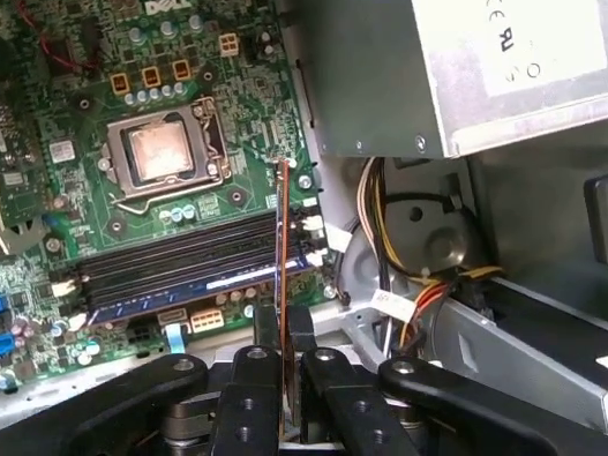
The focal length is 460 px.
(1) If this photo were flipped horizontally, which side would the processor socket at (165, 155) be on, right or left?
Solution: right
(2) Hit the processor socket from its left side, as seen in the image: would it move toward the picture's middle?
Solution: yes
